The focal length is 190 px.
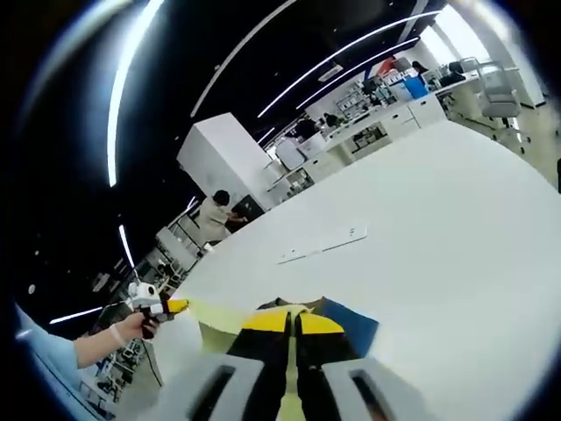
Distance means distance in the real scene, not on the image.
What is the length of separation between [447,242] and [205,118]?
4.216 m

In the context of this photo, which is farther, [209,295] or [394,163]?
[209,295]

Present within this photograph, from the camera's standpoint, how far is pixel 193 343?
45.7cm

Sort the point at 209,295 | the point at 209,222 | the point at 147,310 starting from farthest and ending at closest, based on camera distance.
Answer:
the point at 209,222
the point at 209,295
the point at 147,310

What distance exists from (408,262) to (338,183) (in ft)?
1.904

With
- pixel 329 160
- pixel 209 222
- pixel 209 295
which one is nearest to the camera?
pixel 209 295

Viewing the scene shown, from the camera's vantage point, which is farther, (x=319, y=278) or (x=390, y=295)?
(x=319, y=278)

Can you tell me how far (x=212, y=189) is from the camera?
302.3cm

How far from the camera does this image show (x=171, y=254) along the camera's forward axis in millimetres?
4885

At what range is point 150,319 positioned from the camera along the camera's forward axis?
0.284m

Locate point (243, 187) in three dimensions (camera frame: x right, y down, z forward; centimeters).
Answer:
(-72.3, -59.4, 274.1)

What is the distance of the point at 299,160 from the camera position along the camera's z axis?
231.4cm

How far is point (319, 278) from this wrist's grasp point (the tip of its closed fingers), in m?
0.252

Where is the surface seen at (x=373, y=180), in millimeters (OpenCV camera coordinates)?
(277, -151, 555)

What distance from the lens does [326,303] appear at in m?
0.290

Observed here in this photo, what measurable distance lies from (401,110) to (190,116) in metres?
3.136

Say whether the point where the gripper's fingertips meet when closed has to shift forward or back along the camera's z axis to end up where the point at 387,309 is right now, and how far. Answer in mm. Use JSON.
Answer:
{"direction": "forward", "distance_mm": 81}

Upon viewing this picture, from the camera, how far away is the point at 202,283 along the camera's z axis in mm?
974

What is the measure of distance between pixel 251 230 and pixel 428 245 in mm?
1090

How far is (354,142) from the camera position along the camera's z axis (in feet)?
13.115

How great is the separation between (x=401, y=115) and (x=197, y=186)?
11.640 ft

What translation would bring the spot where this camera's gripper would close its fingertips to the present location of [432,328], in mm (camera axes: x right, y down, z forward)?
(151, 62, 12)

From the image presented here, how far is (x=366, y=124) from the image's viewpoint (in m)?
1.886

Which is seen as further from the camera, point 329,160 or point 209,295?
point 329,160

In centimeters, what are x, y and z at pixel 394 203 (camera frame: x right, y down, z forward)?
(24.5, -5.4, 38.6)

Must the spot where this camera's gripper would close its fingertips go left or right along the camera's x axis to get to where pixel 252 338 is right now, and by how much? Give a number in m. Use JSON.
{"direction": "left", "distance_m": 0.030}

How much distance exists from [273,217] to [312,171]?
4.681 feet
